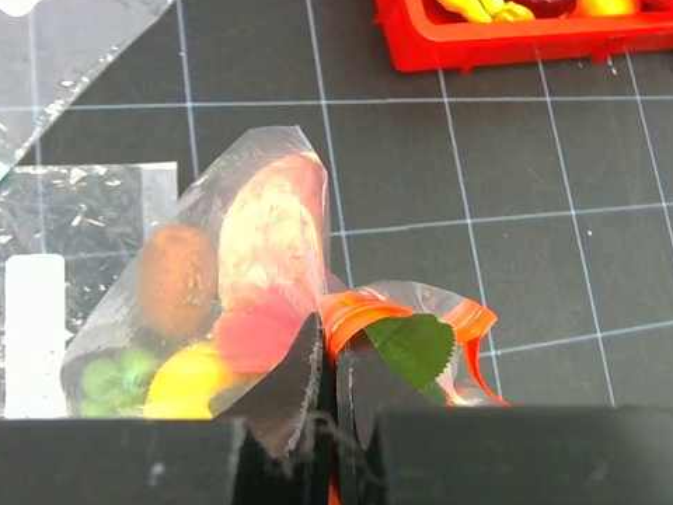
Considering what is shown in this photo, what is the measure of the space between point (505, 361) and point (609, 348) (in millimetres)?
101

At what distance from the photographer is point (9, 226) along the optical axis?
1.190ft

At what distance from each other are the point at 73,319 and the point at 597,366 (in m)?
0.407

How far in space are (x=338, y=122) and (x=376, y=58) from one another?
0.231 feet

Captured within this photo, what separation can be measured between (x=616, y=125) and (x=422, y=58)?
21.1cm

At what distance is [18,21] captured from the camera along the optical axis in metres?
0.393

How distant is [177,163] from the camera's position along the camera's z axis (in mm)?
401

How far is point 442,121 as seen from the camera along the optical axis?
46.6 centimetres

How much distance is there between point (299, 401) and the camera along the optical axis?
89 millimetres

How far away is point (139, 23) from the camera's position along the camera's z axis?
416 mm

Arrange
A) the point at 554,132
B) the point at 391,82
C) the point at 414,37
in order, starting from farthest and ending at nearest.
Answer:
the point at 554,132, the point at 391,82, the point at 414,37

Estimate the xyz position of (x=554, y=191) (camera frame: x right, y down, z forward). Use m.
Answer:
(0.191, -0.054, 0.480)

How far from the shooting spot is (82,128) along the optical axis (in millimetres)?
389

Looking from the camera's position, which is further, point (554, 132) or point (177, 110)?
point (554, 132)

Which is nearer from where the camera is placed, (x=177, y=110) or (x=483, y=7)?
(x=177, y=110)

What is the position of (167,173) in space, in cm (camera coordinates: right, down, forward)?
(-12.1, -5.7, 39.8)

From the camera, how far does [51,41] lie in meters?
0.396

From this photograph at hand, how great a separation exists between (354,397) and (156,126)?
359 millimetres

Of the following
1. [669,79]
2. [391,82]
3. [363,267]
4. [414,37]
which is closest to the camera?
[414,37]

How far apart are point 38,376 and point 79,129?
0.557 feet

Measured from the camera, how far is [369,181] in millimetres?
437

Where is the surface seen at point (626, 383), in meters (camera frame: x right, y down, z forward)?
(0.246, 0.112, 0.459)

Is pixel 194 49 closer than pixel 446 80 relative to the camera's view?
Yes
